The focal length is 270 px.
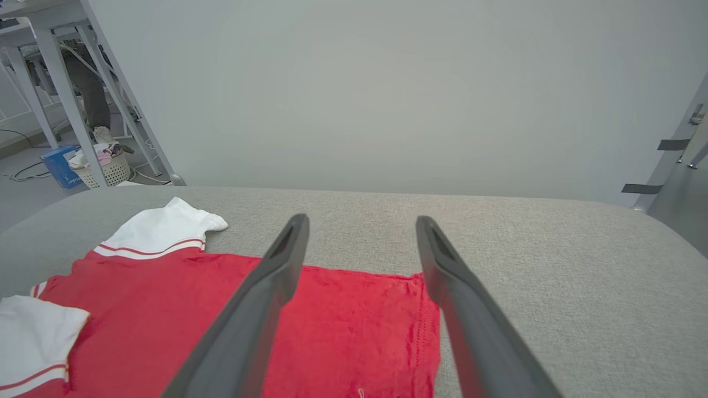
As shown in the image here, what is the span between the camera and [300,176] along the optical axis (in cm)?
70.3

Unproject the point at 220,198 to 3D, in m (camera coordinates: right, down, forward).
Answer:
(-0.220, 0.001, 0.457)

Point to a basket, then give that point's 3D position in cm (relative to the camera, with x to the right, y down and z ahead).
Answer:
(116, 170), at (-120.4, -14.2, 136.5)

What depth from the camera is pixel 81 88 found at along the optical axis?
1.942 metres

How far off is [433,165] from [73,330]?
588 mm

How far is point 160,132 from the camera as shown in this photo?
30.07 inches

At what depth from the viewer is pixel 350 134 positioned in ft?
1.961

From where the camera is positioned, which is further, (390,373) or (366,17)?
(366,17)

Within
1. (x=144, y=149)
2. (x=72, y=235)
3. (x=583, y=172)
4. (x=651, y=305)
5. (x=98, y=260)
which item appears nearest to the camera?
(x=651, y=305)

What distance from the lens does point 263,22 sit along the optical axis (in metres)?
0.512

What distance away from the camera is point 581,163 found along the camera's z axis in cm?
50.1

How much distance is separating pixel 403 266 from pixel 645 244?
284mm

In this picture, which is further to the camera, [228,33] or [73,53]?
[73,53]

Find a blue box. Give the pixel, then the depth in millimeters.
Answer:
(58, 166), 1450 millimeters

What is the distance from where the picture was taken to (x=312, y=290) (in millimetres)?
271

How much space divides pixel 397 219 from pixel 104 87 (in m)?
2.728

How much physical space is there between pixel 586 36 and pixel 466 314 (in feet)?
1.768

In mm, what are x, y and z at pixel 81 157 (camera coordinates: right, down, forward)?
(-1384, -211, 1345)

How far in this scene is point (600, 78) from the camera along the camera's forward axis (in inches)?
16.49
